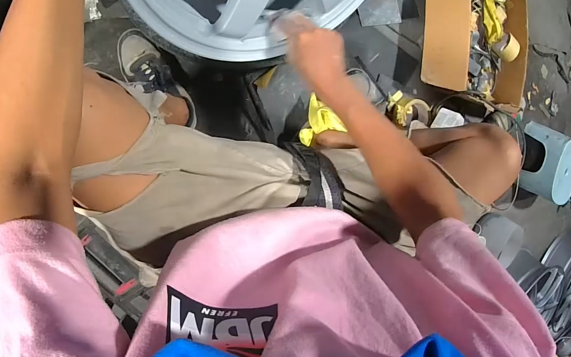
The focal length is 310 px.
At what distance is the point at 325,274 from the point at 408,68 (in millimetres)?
670

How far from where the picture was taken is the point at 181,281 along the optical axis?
232 mm

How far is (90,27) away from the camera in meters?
0.58

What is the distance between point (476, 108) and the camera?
914 millimetres

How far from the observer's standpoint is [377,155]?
15.77 inches

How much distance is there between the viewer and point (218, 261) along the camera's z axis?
280 millimetres

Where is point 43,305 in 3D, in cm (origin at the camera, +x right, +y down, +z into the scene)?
(-13.2, 7.5, 12.6)

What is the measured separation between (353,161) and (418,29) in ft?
1.61

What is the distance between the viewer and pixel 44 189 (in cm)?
16.3

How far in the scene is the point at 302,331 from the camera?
0.650ft

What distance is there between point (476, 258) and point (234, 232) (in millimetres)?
248

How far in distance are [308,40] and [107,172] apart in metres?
0.31

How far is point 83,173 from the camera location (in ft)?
0.76

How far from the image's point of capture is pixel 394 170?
387mm

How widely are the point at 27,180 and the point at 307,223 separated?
1.000ft

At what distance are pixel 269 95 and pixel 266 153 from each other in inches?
10.51

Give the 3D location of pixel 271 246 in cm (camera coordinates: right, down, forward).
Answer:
(-1.4, 7.4, 33.7)

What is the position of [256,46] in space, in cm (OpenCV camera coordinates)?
(-4.2, -20.6, 45.9)
